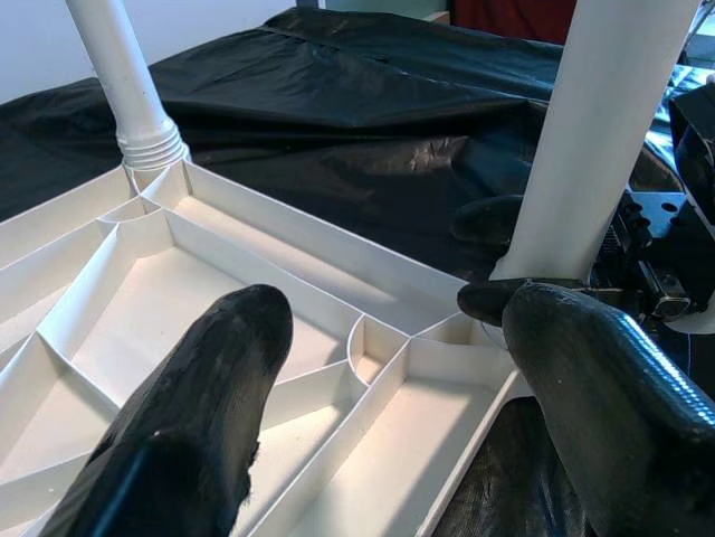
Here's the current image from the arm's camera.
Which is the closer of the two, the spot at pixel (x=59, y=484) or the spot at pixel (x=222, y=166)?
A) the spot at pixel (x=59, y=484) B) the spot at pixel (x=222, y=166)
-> A
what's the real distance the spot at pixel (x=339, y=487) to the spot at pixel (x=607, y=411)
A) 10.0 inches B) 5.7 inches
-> B
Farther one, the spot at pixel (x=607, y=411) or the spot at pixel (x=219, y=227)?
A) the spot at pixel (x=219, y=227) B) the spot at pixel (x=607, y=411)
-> A
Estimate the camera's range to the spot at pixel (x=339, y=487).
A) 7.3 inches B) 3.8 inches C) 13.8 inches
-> A
